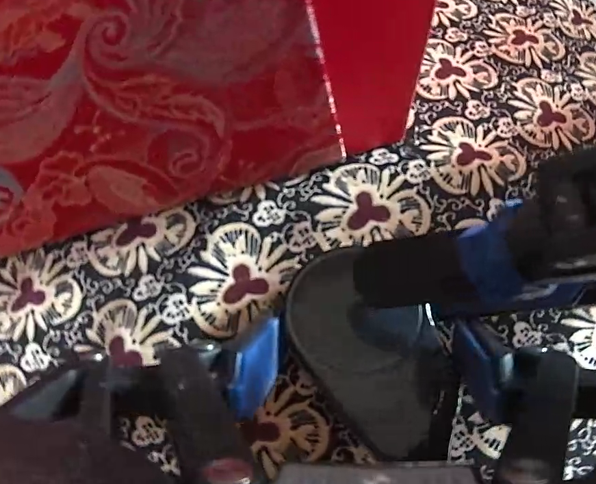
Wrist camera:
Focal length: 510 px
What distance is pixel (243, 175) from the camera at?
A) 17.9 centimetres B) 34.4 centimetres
A)
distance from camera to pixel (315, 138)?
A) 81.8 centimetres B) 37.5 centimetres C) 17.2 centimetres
C)
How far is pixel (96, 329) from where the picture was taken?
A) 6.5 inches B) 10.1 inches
A)
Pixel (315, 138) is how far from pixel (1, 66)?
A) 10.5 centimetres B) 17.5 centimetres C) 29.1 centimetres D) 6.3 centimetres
A)
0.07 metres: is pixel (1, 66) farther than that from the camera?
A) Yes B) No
A)
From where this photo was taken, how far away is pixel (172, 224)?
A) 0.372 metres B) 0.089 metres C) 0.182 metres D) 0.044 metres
C)
